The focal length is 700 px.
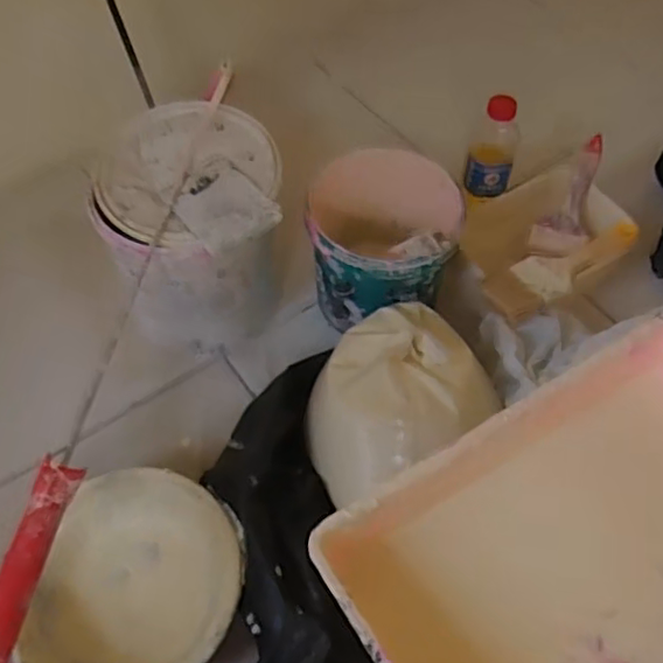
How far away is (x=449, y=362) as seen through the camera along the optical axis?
0.676 metres

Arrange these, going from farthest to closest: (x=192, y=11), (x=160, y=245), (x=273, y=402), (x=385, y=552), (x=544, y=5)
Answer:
(x=544, y=5) > (x=192, y=11) > (x=273, y=402) > (x=160, y=245) > (x=385, y=552)

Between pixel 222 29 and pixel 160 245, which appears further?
pixel 222 29

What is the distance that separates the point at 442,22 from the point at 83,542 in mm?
1018

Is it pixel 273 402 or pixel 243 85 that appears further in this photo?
pixel 243 85

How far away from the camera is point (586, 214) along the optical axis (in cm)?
86.2

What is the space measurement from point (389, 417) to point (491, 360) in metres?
0.166

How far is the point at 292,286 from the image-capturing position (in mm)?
863

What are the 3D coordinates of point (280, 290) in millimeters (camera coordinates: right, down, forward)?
(-63, -51, 859)

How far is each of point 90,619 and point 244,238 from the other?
0.384 m

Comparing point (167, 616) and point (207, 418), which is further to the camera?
point (207, 418)

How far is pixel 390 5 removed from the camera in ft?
3.903

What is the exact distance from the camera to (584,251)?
0.763 m

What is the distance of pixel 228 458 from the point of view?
67.5cm

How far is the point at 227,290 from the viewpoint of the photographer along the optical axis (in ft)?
2.400

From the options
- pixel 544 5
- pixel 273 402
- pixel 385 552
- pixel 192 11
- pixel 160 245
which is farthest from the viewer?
pixel 544 5

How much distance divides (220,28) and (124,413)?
66.0 centimetres

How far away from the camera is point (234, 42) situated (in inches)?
43.98

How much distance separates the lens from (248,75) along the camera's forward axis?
1.152 metres

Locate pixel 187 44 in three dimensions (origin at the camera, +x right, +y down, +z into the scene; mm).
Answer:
(-223, -444, 1081)

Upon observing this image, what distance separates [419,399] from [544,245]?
0.329 metres

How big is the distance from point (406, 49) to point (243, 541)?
93.8 centimetres

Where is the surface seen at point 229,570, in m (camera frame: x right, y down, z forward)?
(-0.091, 0.213, 0.622)
